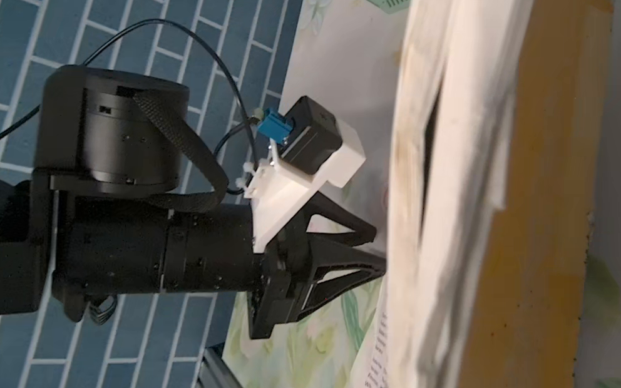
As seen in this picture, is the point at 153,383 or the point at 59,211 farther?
the point at 153,383

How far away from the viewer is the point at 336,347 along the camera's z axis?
38.9cm

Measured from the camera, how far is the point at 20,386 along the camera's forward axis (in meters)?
0.595

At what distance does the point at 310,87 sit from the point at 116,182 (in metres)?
0.345

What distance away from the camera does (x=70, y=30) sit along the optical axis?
1.884 ft

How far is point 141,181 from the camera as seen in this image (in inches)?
10.02

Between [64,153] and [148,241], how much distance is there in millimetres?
66

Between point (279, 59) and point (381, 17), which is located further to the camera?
point (279, 59)

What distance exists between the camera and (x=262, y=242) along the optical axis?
286mm

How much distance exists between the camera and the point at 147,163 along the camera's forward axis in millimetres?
253

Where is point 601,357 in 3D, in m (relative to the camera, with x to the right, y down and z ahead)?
(0.140, 0.074, 0.187)

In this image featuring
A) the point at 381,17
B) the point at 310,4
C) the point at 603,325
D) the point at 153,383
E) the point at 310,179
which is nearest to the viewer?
the point at 603,325

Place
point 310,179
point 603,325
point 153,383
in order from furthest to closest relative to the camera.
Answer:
point 153,383 > point 310,179 > point 603,325

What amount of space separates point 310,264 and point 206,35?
46.2 centimetres

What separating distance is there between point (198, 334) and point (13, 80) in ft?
1.274

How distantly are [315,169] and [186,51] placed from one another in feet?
1.435

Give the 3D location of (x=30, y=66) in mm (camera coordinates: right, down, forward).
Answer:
(-330, -147, 566)

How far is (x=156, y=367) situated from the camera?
0.661m

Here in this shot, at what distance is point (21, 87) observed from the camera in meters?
0.566

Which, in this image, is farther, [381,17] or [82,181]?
[381,17]

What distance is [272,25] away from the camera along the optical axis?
0.684 meters

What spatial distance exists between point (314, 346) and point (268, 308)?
13.9 centimetres

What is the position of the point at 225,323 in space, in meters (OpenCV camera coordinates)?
(-0.121, 0.180, 0.692)
